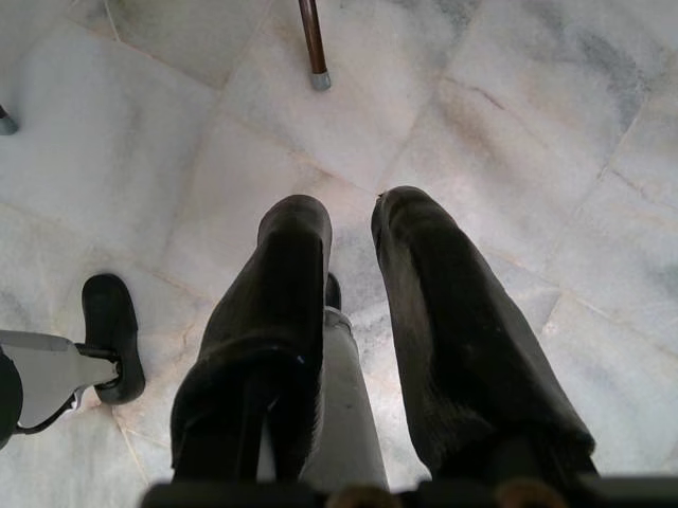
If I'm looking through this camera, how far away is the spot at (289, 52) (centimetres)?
Roughly 64 centimetres.
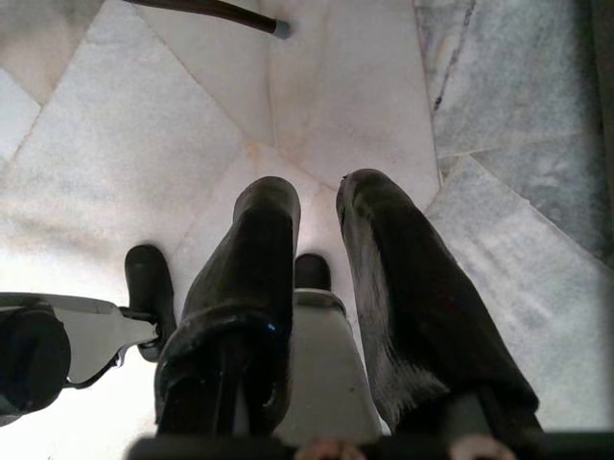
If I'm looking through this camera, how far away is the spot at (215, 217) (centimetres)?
Roughly 66 centimetres.
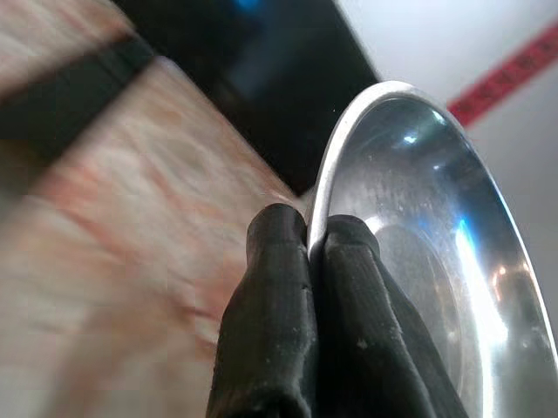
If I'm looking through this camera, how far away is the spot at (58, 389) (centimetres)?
Roughly 18 centimetres.
